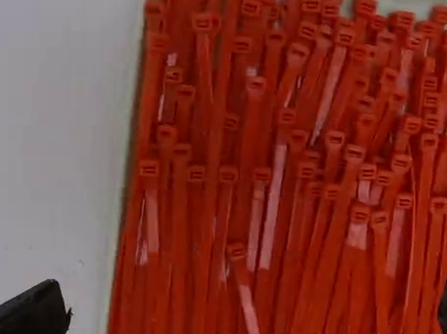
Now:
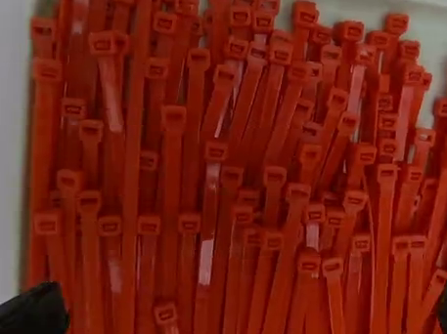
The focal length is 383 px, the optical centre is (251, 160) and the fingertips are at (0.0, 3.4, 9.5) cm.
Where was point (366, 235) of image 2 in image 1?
[408, 195]
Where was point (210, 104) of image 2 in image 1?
[283, 76]
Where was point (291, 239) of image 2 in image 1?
[346, 193]
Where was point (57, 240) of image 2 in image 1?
[155, 182]
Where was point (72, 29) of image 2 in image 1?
[176, 10]
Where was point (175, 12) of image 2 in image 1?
out of view
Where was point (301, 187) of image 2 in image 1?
[357, 148]
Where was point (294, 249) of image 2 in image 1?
[348, 202]
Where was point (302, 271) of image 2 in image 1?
[354, 220]
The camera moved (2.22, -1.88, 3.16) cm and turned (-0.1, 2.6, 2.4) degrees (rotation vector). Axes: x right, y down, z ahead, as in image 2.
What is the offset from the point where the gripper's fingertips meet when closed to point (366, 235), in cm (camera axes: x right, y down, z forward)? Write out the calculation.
In image 1: (408, 195)
Lens distortion: small
With the camera's turn undone = (408, 195) rotated by (0.1, -2.6, -2.4) degrees = (389, 188)
Parallax in y = 188 − 235 = -47 px
Pixels from centre = 188 − 160 = 28 px
Depth = (focal length × move down − pixels from centre × move ahead) / parallax = (383 × (-1.88) − 28 × 3.16) / (-47) = (-720.04 − 88.48) / (-47) = -808.52 / (-47) = 17.2 cm
Right of the camera = (x − centre x) × depth / focal length = (366 − 251) × 17.2 / 383 = 5.2 cm
Down from the camera = (y − centre y) × depth / focal length = (235 − 160) × 17.2 / 383 = 3.4 cm
Offset = (right, down, depth) − fingertips = (5.2, 3.4, 17.2) − (0.0, 3.4, 9.5) = (5.2, 0.0, 7.7) cm
Would the fingertips close on that exact spot? no
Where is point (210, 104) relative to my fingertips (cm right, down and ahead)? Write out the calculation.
In image 1: (283, 76)
Lens distortion: small
With the camera's turn undone = (283, 76) rotated by (0.1, -2.6, -2.4) degrees = (262, 75)
Parallax in x = 262 − 210 = 52 px
Pixels from centre = 262 − 251 = 11 px
Depth = (focal length × move right − pixels from centre × move ahead) / parallax = (383 × 2.22 − 11 × 3.16) / 52 = (850.26 − 34.76) / 52 = 815.5 / 52 = 15.7 cm
Right of the camera = (x − centre x) × depth / focal length = (210 − 251) × 15.7 / 383 = -1.7 cm
Down from the camera = (y − centre y) × depth / focal length = (104 − 160) × 15.7 / 383 = -2.3 cm
Offset = (right, down, depth) − fingertips = (-1.7, -2.3, 15.7) − (0.0, 3.4, 9.5) = (-1.7, -5.7, 6.2) cm
Would the fingertips close on that exact spot? no
